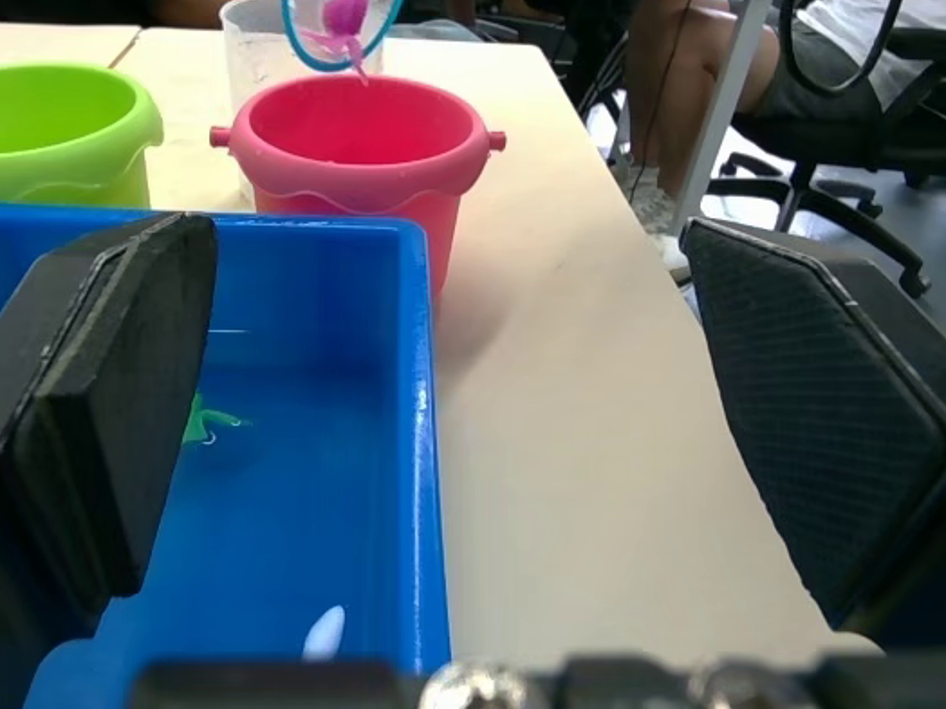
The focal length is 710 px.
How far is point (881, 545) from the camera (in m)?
0.062
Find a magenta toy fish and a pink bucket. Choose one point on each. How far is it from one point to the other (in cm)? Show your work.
Magenta toy fish: pixel (345, 13), depth: about 32.5 cm
Pink bucket: pixel (325, 145), depth: about 35.0 cm
Gap in the image plane: about 5.7 cm
Depth gap = 35.0 - 32.5 = 2.5 cm
Straight-line distance = sqrt(gap in the image plane^2 + depth gap^2) = sqrt(5.7^2 + 2.5^2) = 6.2 cm
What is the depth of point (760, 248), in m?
0.081
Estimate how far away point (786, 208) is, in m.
1.557
